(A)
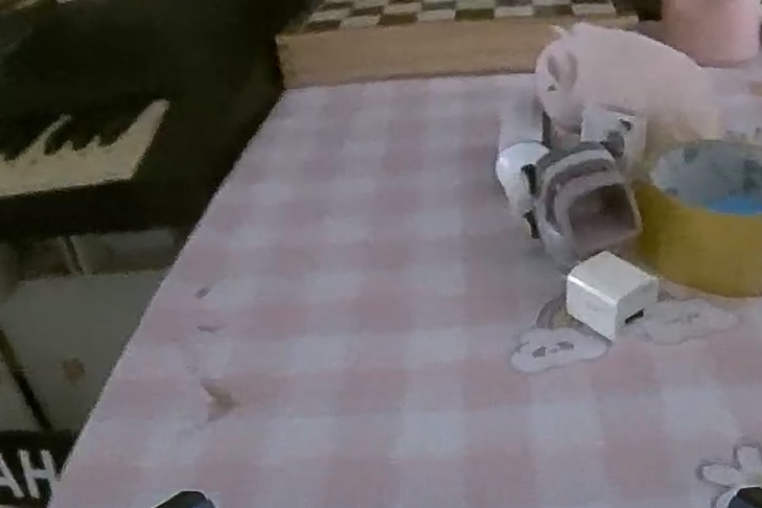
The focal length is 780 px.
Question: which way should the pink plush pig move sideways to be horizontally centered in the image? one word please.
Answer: left

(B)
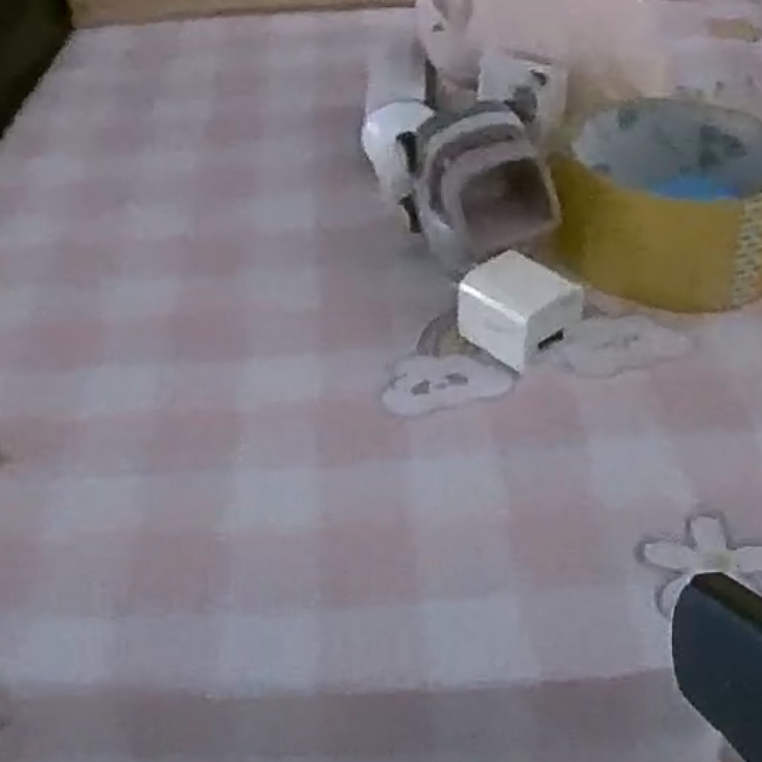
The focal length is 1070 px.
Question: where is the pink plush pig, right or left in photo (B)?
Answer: right

